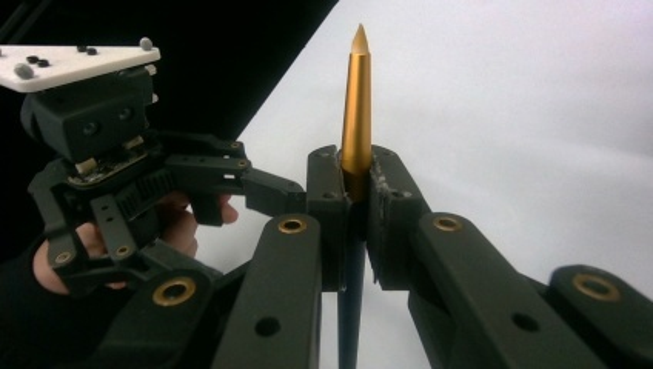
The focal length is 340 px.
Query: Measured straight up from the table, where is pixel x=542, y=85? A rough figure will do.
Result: 0 mm
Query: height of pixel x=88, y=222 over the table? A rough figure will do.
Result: 141 mm
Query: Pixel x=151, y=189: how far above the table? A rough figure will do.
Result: 124 mm
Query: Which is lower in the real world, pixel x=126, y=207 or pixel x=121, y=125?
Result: pixel x=126, y=207
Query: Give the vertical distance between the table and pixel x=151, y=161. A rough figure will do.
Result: 132 mm
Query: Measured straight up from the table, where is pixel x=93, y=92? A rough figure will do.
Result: 173 mm
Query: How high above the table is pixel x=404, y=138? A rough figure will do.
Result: 0 mm
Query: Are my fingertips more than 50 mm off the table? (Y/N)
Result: Y
